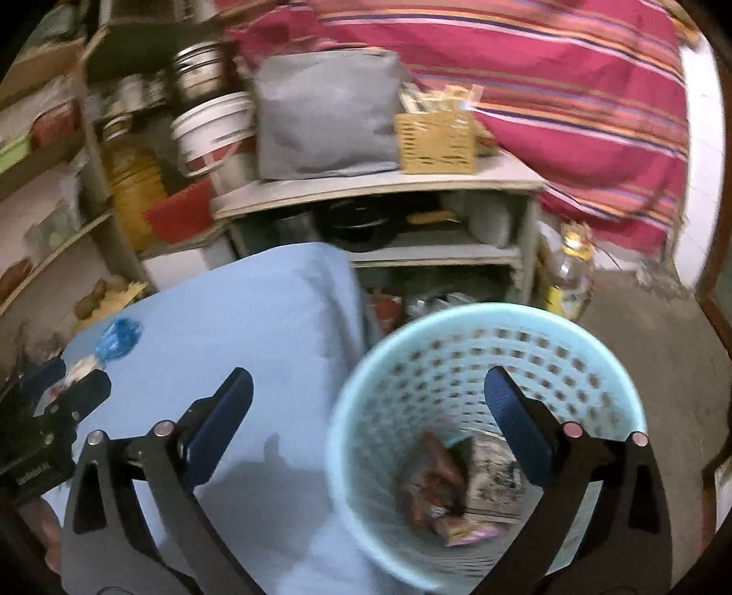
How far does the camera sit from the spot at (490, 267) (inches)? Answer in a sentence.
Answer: As far as I can tell, the spot at (490, 267) is 35.6 inches from the camera.
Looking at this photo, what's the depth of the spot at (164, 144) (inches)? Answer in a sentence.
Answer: Along the camera's viewing axis, the spot at (164, 144) is 30.3 inches out.
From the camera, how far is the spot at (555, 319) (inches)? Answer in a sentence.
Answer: The camera is separated from the spot at (555, 319) by 8.9 inches.
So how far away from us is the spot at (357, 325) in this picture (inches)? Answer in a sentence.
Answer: The estimated depth of the spot at (357, 325) from the camera is 14.1 inches.
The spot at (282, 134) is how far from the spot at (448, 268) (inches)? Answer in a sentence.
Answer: A straight line from the spot at (448, 268) to the spot at (282, 134) would be 26.2 inches long.
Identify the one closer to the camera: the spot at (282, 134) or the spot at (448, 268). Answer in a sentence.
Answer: Weighing the spot at (282, 134) against the spot at (448, 268) for camera distance, the nearer is the spot at (282, 134).
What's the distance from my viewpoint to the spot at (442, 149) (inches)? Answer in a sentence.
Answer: The spot at (442, 149) appears at a camera distance of 19.4 inches.
